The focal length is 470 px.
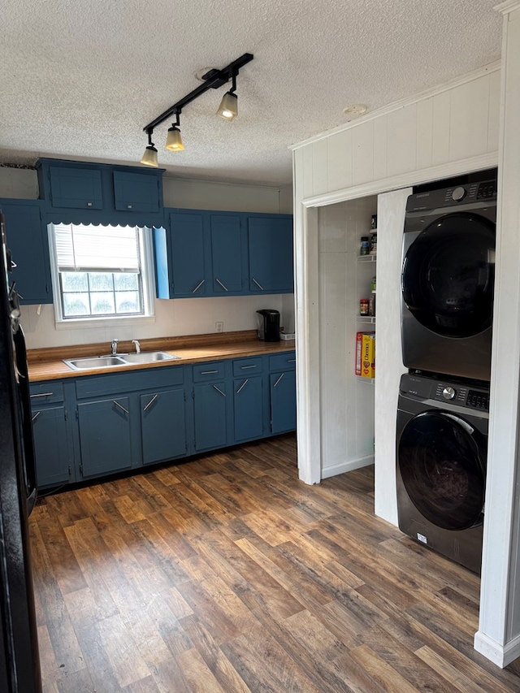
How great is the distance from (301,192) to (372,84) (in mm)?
1056

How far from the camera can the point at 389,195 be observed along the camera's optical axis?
2637 millimetres

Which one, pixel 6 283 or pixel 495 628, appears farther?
pixel 495 628

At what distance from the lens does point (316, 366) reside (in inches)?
134

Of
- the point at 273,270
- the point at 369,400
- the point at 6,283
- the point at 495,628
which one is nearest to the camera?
the point at 6,283

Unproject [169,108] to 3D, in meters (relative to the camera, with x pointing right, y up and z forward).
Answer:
(-0.48, 1.27, 2.49)

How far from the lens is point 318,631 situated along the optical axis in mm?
2025

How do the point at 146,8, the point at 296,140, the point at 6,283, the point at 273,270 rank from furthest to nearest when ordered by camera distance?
the point at 273,270 → the point at 296,140 → the point at 146,8 → the point at 6,283

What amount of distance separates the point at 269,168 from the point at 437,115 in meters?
1.95

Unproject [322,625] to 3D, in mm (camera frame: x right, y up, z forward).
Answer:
(278, -1234, 2057)

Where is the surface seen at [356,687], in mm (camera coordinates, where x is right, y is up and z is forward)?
(359, -1273, 1737)

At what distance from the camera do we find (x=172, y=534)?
2846 millimetres

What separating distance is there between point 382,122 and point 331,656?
8.62 feet

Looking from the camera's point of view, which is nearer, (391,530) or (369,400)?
(391,530)

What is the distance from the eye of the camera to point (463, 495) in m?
2.30

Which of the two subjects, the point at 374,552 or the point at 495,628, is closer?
the point at 495,628

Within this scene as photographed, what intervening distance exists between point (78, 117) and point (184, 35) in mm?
1144

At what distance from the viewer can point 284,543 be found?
2715 millimetres

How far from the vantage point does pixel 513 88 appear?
5.36ft

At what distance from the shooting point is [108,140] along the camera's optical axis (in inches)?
121

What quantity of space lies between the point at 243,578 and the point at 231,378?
6.20ft

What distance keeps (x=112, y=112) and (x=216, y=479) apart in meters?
2.59

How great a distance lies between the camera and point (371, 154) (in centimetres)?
268
